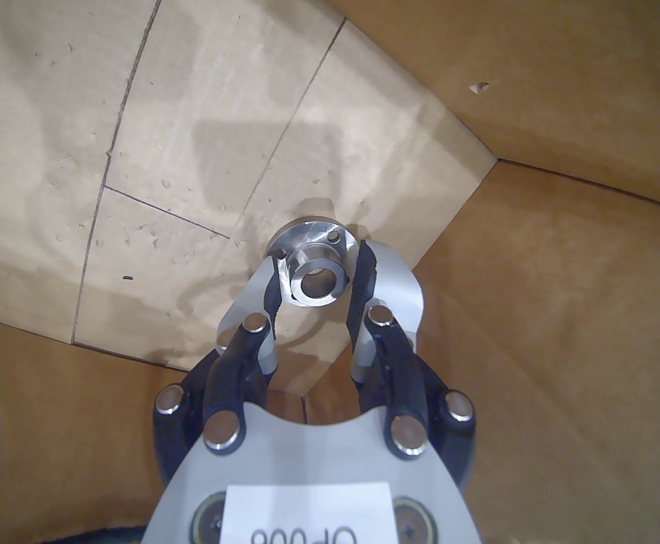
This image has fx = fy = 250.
farther from camera: the surface at (178, 365) than the surface at (476, 298)?
yes
What's nearer the camera in this picture, the surface at (492, 412) or the surface at (402, 149)?
That would be the surface at (492, 412).
Do you think the surface at (387, 350) or the surface at (404, 140) is closer to the camera?
Pretty sure it's the surface at (387, 350).
